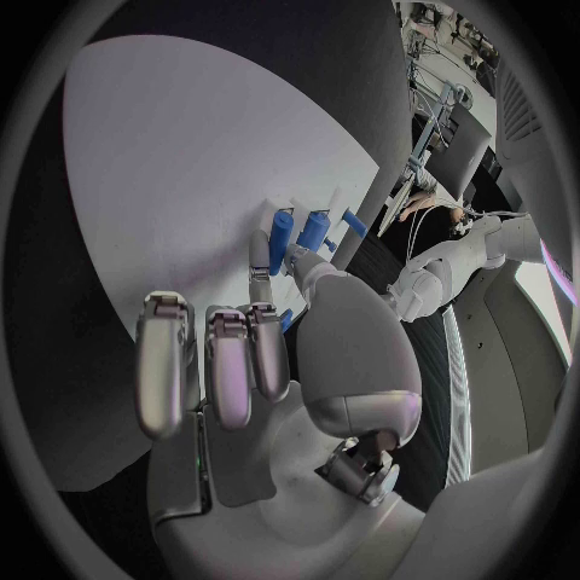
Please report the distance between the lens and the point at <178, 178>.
2 in.
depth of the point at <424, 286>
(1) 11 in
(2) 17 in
(1)
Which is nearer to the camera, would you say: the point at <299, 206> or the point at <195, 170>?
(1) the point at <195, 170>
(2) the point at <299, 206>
(1)
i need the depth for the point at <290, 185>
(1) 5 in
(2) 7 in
(1)
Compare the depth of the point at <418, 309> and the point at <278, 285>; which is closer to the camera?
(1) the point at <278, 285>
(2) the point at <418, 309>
(1)
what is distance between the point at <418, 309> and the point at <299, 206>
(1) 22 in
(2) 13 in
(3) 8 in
(2)
